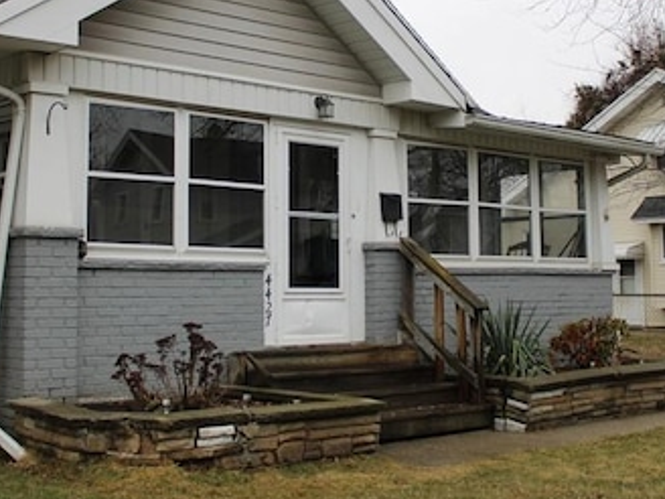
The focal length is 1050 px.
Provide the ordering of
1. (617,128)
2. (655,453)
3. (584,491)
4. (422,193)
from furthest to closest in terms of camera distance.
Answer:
(617,128)
(422,193)
(655,453)
(584,491)

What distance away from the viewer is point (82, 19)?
27.5 ft

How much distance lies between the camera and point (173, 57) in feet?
31.0

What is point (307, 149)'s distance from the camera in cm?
1060

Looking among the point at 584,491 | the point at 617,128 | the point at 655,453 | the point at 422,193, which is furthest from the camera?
the point at 617,128

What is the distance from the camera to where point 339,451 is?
7910mm

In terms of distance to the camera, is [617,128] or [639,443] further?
[617,128]

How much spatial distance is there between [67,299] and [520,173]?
6.56 metres

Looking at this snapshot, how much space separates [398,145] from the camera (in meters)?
11.4

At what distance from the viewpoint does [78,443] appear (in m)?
7.34

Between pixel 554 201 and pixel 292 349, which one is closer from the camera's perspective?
pixel 292 349

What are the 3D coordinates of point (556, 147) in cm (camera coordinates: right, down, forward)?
(291, -133, 1344)

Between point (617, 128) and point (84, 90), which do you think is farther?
point (617, 128)

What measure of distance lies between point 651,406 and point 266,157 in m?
4.77

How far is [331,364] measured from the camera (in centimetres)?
1009

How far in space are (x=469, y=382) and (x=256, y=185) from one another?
109 inches

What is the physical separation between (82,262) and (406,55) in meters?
4.12

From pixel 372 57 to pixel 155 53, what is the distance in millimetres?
2560

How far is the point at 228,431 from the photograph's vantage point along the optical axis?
7.40 m

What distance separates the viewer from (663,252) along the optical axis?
27.6m

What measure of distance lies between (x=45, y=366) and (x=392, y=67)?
4743 mm

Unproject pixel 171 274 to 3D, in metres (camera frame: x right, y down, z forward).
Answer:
(-1.43, 0.22, 9.35)

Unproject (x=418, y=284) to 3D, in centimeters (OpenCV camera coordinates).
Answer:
(93, 38, 1124)
